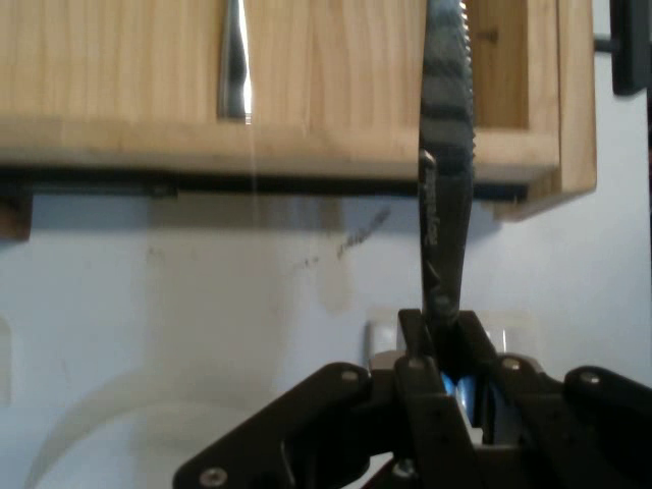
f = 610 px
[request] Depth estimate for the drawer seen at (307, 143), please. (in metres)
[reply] 0.282 m
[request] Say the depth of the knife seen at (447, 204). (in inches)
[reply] 6.4 in
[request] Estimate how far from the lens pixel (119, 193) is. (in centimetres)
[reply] 33.5 cm
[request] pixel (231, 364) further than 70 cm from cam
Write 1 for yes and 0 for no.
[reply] 0
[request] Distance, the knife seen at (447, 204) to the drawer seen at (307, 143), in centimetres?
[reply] 13.1 cm
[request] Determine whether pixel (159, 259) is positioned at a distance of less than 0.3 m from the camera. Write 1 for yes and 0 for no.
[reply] 0
